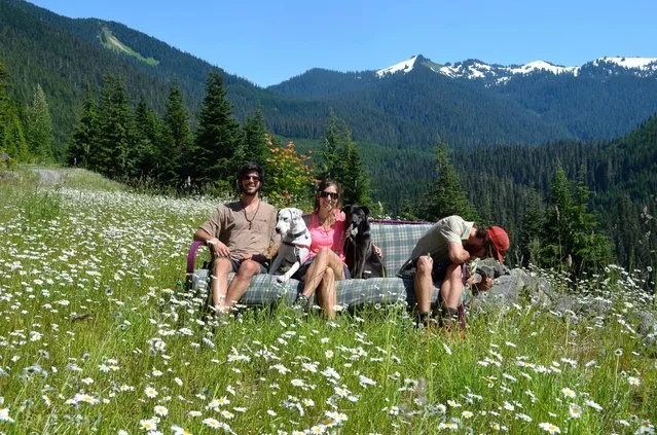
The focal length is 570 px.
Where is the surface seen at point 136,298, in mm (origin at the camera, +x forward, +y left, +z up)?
(4102, 1391, -587)

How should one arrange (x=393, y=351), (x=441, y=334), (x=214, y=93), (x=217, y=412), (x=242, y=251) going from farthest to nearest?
1. (x=214, y=93)
2. (x=242, y=251)
3. (x=441, y=334)
4. (x=393, y=351)
5. (x=217, y=412)

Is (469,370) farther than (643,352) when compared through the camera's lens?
No

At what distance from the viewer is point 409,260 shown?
5.81 metres

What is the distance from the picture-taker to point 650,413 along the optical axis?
3.14m

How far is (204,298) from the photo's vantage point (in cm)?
500

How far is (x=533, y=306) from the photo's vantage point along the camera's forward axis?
4.91 meters

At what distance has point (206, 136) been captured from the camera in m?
37.5

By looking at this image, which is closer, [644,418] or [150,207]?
[644,418]

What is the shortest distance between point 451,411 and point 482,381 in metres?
0.52

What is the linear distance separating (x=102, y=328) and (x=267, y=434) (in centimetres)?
184

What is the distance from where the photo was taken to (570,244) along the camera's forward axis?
35094mm

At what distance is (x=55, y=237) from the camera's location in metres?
6.84

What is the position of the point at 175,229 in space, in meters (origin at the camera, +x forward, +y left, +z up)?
(9.21, 2.49, -0.20)

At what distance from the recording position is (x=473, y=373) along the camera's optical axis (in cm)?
318

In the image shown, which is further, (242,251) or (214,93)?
(214,93)

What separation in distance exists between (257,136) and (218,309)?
39399mm

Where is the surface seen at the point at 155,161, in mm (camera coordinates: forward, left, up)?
(43625, 13287, 4271)

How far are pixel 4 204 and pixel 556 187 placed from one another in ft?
107

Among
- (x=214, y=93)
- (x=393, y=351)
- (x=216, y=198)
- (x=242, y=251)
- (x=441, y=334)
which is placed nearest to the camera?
(x=393, y=351)

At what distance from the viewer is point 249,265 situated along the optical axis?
5145mm

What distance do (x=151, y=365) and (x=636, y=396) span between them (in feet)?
10.2

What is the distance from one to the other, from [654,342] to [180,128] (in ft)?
137
